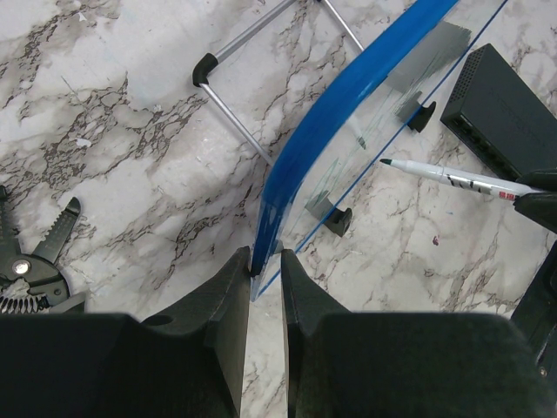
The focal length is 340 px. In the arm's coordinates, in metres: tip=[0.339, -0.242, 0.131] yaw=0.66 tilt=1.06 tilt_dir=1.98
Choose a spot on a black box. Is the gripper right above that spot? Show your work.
Black box: pixel (496, 115)
Going straight down, the gripper lands at: (211, 257)
Offset right in the image ≈ 0.289 m
Offset up in the image ≈ 0.147 m
Image right, in the arm's axes = (cos(yaw), sin(yaw)) = (cos(0.66), sin(0.66)) = (0.790, 0.613)
Image up, in the arm's axes = (-sin(yaw), cos(yaw)) = (-0.613, 0.790)
Move = offset right · image right + offset up · image up = 0.289 · (0.790, 0.613) + 0.147 · (-0.613, 0.790) = (0.138, 0.293) m
New position = tip + move = (0.339, -0.242) + (0.138, 0.293) = (0.477, 0.051) m
Length of the move = √(0.138² + 0.293²) = 0.324 m
Lined up (within 0.02 m)? 0.324 ≥ 0.02, so no
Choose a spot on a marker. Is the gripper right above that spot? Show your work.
Marker: pixel (498, 187)
Going straight down, the gripper lands at: (211, 257)
Offset right in the image ≈ 0.129 m
Offset up in the image ≈ 0.038 m
Image right, in the arm's axes = (cos(yaw), sin(yaw)) = (cos(0.66), sin(0.66)) = (0.790, 0.613)
Image up, in the arm's axes = (-sin(yaw), cos(yaw)) = (-0.613, 0.790)
Move = offset right · image right + offset up · image up = 0.129 · (0.790, 0.613) + 0.038 · (-0.613, 0.790) = (0.079, 0.109) m
New position = tip + move = (0.339, -0.242) + (0.079, 0.109) = (0.418, -0.133) m
Length of the move = √(0.079² + 0.109²) = 0.135 m
Lined up (within 0.02 m)? 0.135 ≥ 0.02, so no
